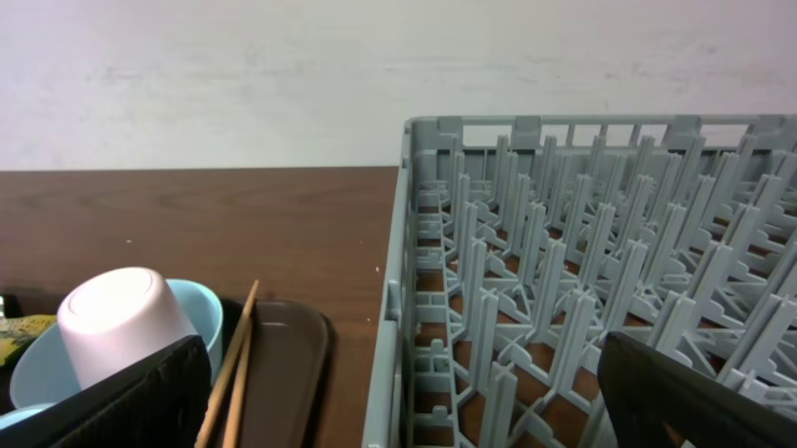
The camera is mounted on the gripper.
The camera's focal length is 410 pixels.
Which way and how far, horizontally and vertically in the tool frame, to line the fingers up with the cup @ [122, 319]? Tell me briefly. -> Move the gripper 156 millimeters left and 74 millimeters down.
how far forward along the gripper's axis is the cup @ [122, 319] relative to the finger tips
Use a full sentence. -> The gripper's remaining advance to be level with the cup @ [122, 319] is 112 millimeters.
